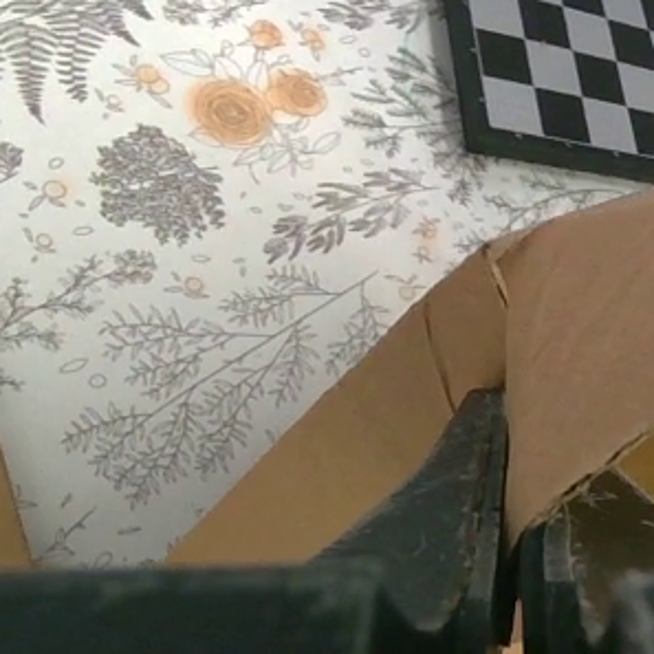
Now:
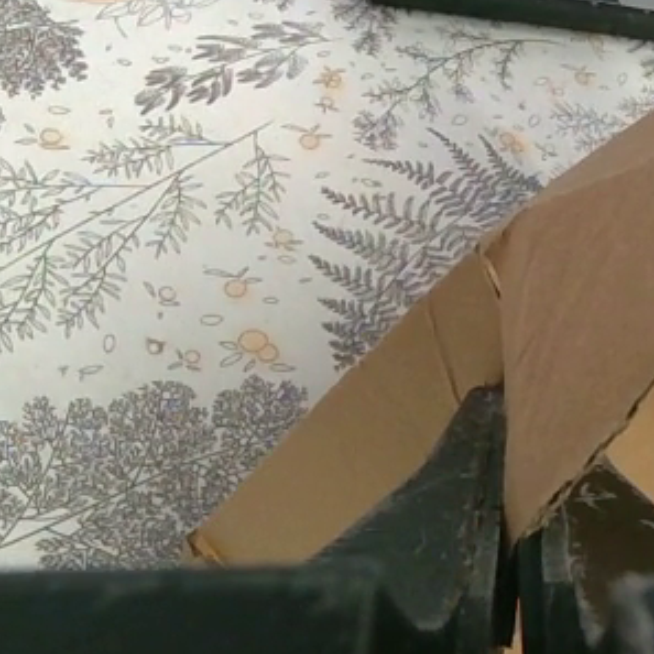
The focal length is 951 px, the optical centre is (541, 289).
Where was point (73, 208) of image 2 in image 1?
[210, 356]
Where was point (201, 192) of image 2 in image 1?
[315, 342]
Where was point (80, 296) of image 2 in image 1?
[214, 442]
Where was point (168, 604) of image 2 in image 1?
on the gripper
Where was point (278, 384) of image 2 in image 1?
hidden
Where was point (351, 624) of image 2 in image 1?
on the gripper
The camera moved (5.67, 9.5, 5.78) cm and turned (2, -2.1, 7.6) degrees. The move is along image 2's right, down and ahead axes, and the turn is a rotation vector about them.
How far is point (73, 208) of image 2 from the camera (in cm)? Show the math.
Same point in image 1: (210, 356)
Lens distortion: small
With the camera's turn undone = (210, 356) rotated by (-2, 2.1, -7.6) degrees = (261, 429)
Disparity in y = 429 − 208 = 221 px
Pixels from centre = 429 − 289 = 140 px
Depth = (focal length × move down − pixels from centre × move ahead) / disparity = (951 × 9.5 − 140 × 5.78) / 221 = (9034.5 − 809.2) / 221 = 8225.3 / 221 = 37.2 cm
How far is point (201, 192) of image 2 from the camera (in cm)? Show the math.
Same point in image 1: (315, 342)
Lens distortion: small
With the camera's turn undone = (315, 342) rotated by (-2, 2.1, -7.6) degrees = (362, 402)
Disparity in y = 402 − 192 = 210 px
Pixels from centre = 402 − 289 = 113 px
Depth = (focal length × move down − pixels from centre × move ahead) / disparity = (951 × 9.5 − 113 × 5.78) / 210 = (9034.5 − 653.14) / 210 = 8381.36 / 210 = 39.9 cm
